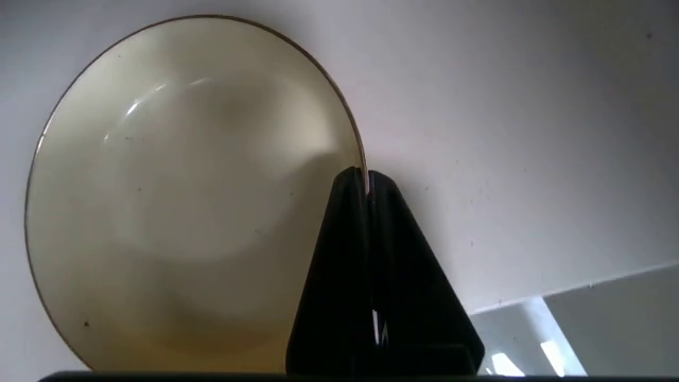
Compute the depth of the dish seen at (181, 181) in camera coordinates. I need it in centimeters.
16.8

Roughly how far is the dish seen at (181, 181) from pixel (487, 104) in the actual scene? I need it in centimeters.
14.8

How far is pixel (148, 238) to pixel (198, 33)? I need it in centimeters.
9.9

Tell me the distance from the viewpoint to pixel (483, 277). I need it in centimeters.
14.9

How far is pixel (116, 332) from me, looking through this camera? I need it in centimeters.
15.1

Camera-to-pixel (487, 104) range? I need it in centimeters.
15.7

